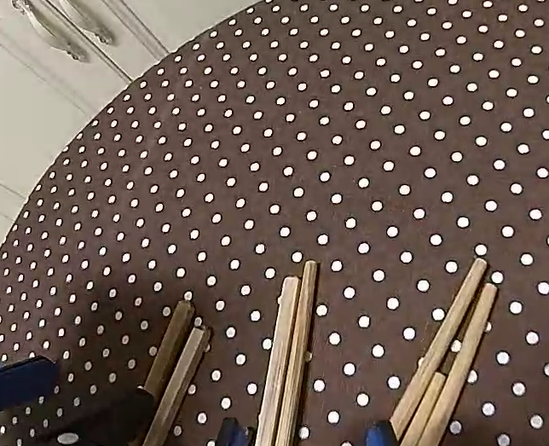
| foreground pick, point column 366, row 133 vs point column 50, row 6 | Point column 366, row 133. |
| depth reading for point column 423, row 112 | 200 mm. |
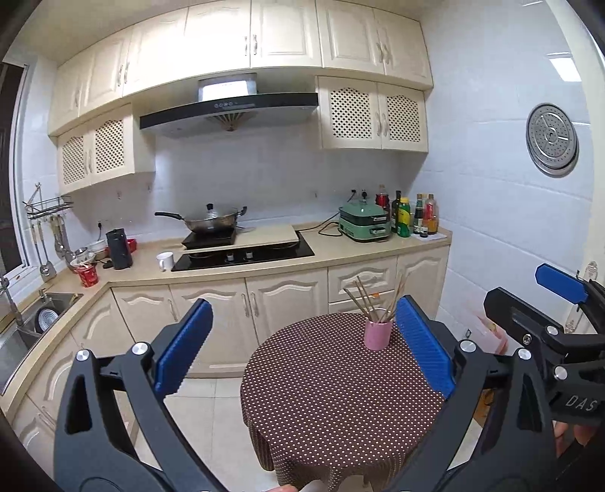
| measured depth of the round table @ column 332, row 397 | 470 mm. |
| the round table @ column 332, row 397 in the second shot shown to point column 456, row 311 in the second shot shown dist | 1154 mm. |
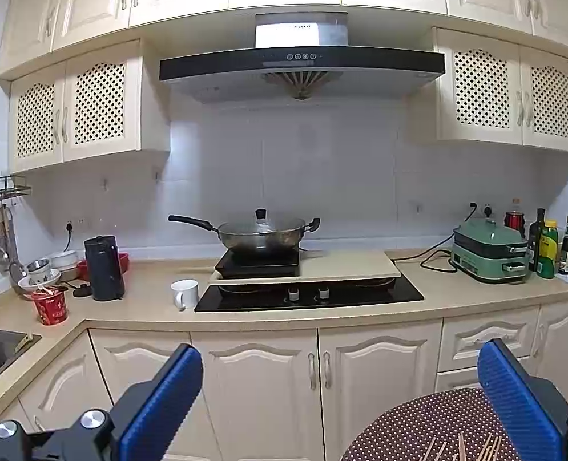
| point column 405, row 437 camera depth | 583 mm. |
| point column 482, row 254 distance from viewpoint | 1144 mm. |
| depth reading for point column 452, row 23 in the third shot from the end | 213 mm. |
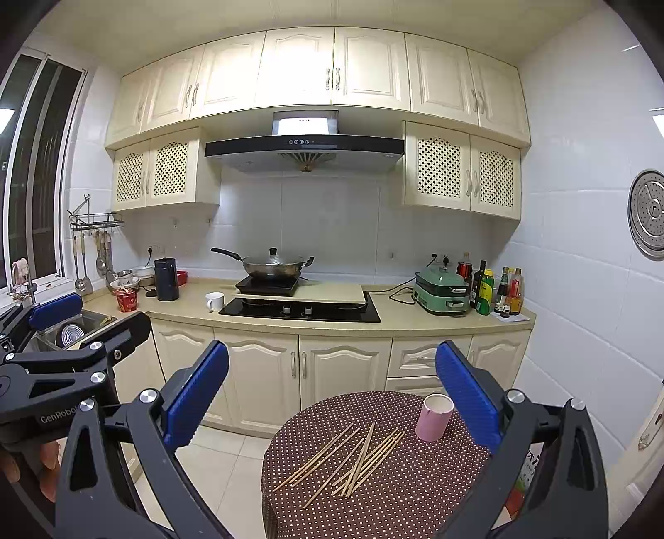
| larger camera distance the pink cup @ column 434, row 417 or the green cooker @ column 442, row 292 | The green cooker. |
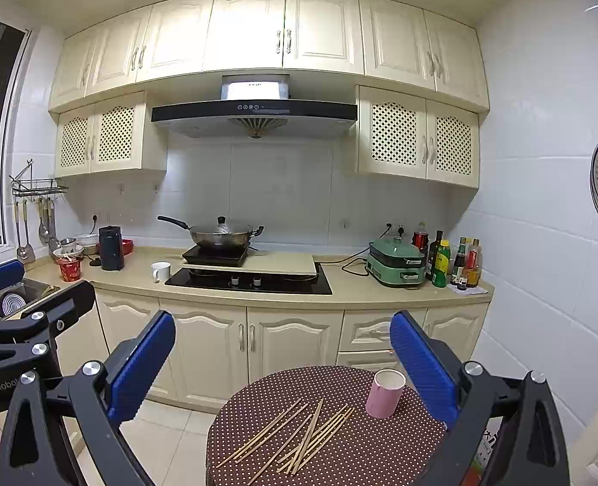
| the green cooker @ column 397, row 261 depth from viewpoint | 1181 mm. |
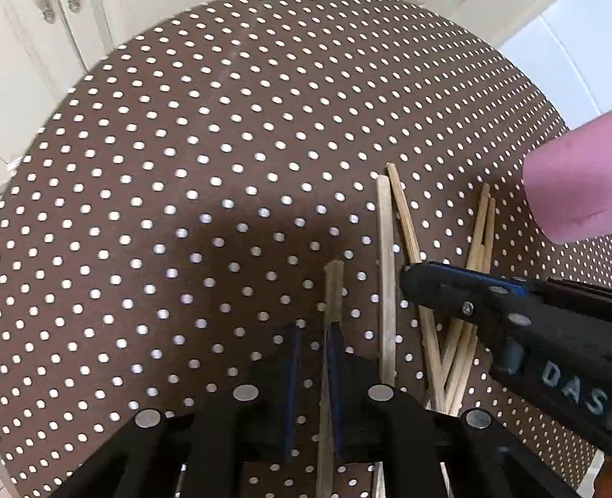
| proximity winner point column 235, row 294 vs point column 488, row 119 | Point column 235, row 294. |
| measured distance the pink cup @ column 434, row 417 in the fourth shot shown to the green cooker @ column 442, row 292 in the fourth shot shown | 747 mm. |
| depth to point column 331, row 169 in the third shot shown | 1507 mm. |
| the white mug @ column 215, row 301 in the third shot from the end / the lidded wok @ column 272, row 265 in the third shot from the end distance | 328 mm. |
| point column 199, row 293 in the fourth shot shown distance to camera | 1376 mm. |
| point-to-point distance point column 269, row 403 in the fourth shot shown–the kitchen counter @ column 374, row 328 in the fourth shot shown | 657 mm. |
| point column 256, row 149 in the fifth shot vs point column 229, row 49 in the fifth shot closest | Point column 229, row 49 in the fifth shot. |
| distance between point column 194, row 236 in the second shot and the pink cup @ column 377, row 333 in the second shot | 1044 mm. |
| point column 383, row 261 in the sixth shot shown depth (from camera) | 145 mm. |
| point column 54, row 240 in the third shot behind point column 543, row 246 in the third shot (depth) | 521 mm. |
